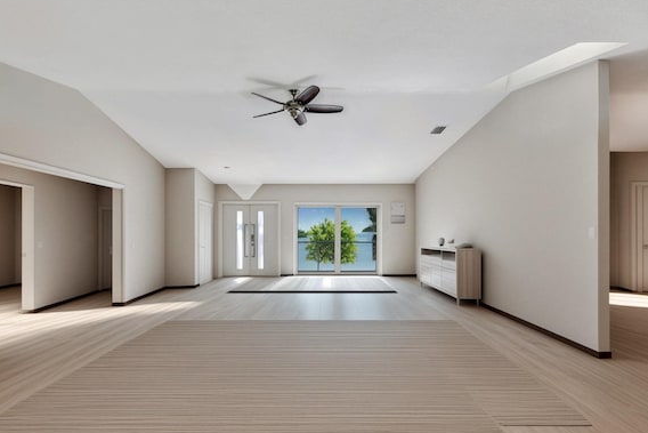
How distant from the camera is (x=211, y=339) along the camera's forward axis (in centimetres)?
359

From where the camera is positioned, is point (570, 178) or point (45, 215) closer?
point (570, 178)

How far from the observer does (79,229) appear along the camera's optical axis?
611 centimetres

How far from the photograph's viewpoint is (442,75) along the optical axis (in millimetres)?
3812

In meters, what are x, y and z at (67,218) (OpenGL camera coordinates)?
(-4.56, -0.04, -5.80)

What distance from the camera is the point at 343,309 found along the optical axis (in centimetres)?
512

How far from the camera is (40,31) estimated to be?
108 inches

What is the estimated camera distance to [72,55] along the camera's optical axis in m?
3.17

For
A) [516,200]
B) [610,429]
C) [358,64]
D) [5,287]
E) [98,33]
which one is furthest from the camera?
[5,287]

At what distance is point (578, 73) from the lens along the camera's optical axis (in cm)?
359

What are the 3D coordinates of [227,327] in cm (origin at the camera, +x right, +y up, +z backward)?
(-120, -138, -410)

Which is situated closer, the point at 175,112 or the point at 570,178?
the point at 570,178

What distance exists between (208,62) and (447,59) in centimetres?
236

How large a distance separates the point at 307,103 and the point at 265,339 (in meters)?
2.76

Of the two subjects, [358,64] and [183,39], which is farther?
[358,64]

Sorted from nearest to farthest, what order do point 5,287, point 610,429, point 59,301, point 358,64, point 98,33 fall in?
point 610,429
point 98,33
point 358,64
point 59,301
point 5,287

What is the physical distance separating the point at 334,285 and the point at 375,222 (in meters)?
2.59

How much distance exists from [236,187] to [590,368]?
752 centimetres

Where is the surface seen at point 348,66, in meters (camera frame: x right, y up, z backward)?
(0.25, 1.54, -3.55)

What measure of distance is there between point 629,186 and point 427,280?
13.4 ft

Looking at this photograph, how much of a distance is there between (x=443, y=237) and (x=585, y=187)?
11.8ft

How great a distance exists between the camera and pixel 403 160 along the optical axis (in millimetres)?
7197

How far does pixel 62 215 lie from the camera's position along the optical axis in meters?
5.66
